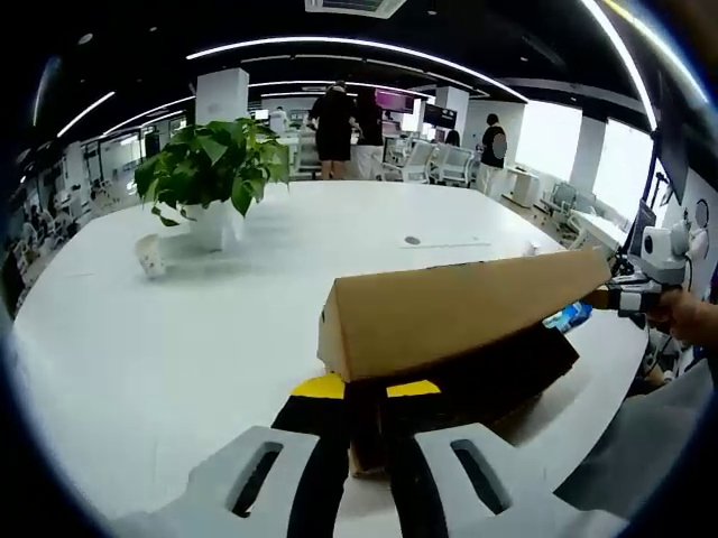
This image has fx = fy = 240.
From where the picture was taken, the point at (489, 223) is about 78.0 cm away.
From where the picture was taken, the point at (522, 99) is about 374.3 cm away.
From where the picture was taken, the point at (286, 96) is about 496.5 cm away.
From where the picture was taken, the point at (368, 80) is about 510.5 cm away.
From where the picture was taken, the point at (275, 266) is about 45.2 cm away.
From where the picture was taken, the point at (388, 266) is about 48.9 cm away.
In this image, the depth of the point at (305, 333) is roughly 32.5 cm.
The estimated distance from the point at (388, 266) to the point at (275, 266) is 23.1 cm.
